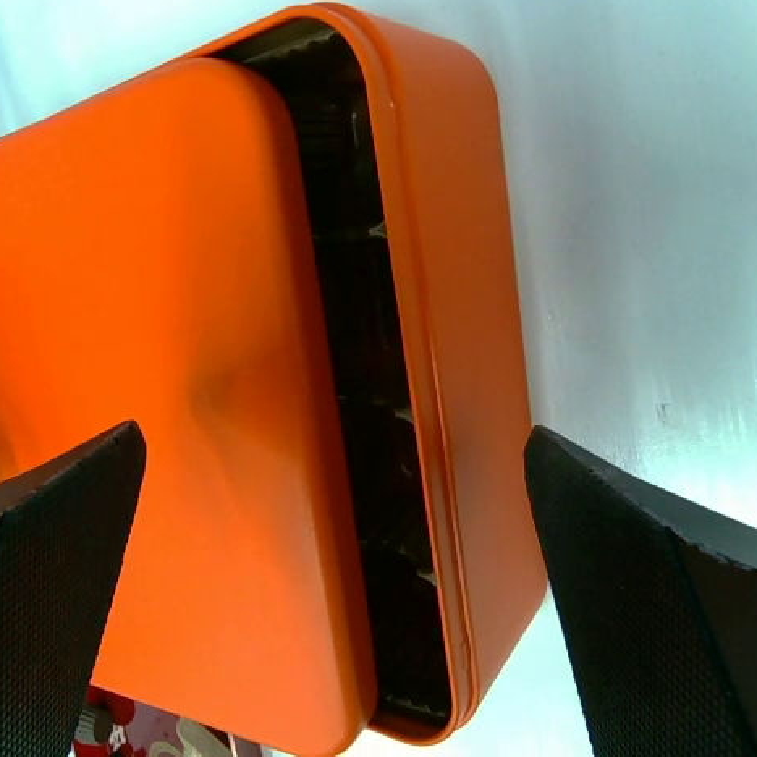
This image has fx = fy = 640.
Prompt: Which side would I find the orange lid on relative to my fingers, left or right?
A) right B) left
Response: B)

